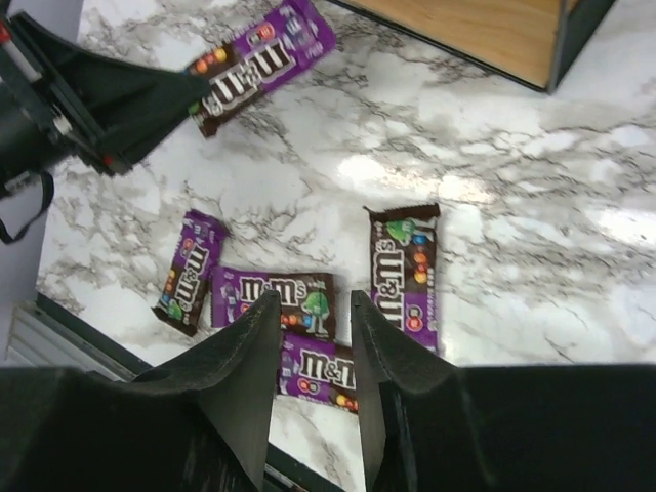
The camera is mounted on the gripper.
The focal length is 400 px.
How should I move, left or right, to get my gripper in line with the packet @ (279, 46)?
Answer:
Left.
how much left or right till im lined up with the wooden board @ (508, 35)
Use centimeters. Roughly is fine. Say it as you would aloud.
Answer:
Thirteen centimetres right.
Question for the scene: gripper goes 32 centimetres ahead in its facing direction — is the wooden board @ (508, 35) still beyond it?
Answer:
No.
